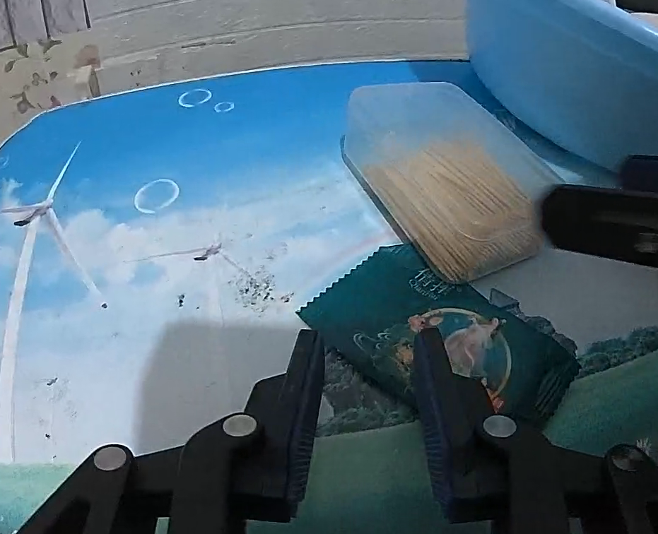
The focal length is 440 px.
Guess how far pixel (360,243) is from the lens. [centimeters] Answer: ~16.8 cm
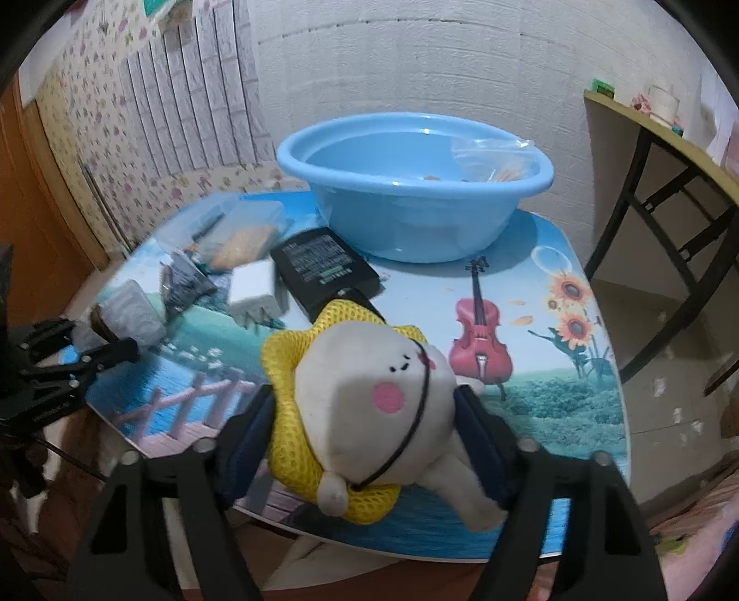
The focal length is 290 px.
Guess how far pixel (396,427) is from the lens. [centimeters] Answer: ~9.2 cm
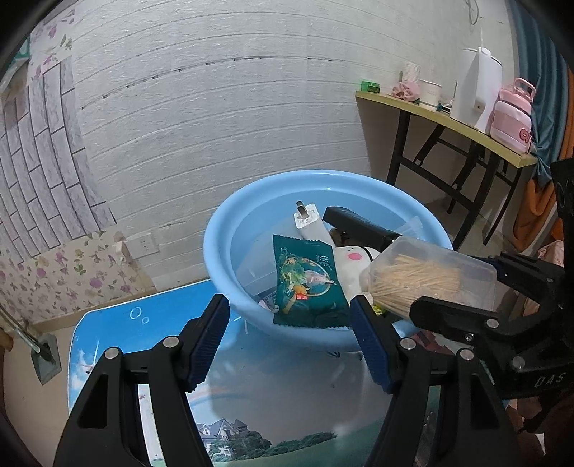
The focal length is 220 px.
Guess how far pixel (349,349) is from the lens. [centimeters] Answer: ~11.9 cm
